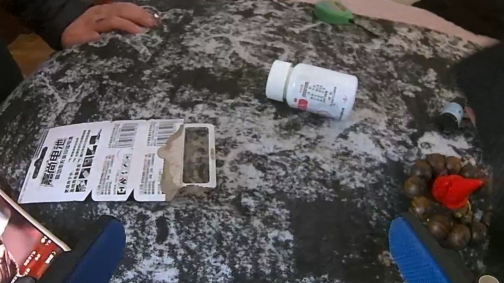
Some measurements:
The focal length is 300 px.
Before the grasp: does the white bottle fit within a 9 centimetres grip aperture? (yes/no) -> Yes
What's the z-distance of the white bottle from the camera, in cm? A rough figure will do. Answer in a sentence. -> The depth of the white bottle is 26 centimetres.
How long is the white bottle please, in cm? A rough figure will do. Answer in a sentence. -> Based on the photo, the length of the white bottle is estimated at 8 centimetres.
